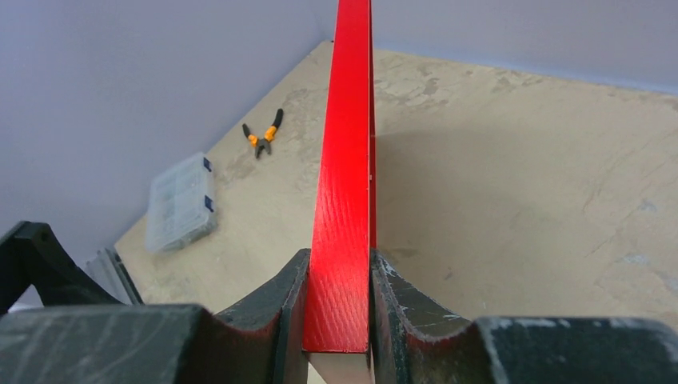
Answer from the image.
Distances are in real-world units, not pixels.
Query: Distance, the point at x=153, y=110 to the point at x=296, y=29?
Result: 0.392 m
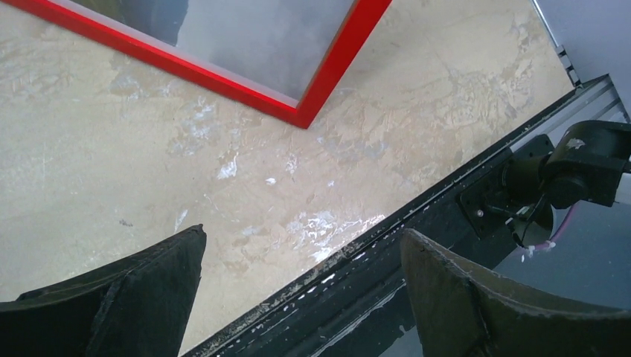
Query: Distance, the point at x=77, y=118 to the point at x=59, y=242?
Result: 0.118 m
